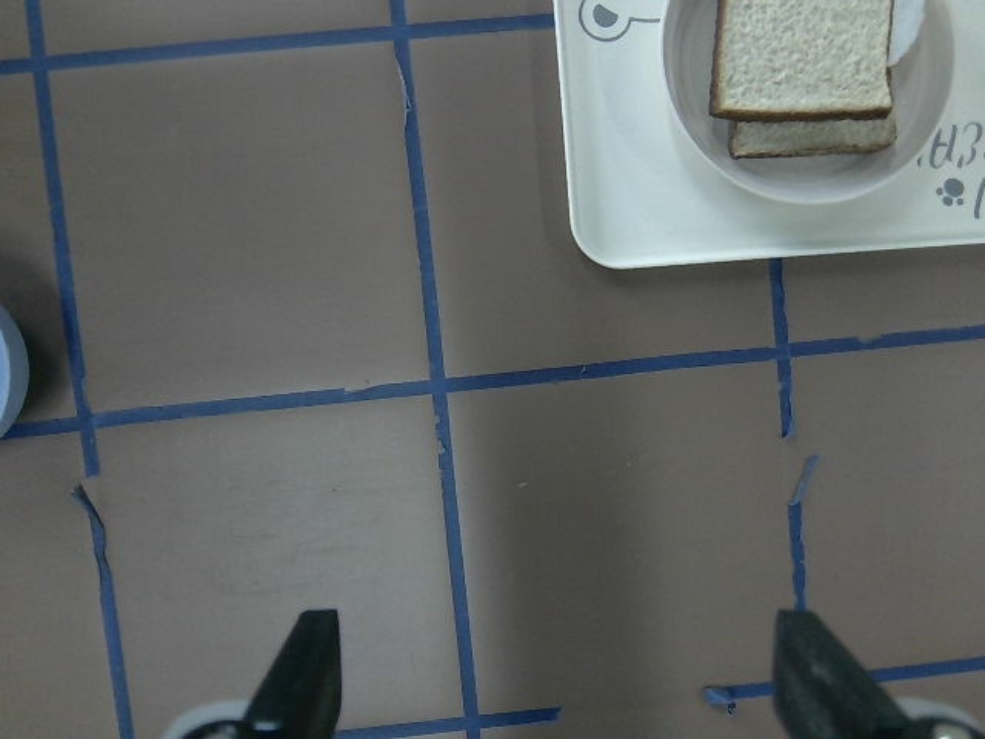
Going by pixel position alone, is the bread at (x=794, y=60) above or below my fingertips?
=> Above
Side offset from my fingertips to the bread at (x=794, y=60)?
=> 173mm right
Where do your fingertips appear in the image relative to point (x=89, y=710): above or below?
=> Above
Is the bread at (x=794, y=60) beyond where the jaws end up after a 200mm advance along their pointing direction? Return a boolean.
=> True
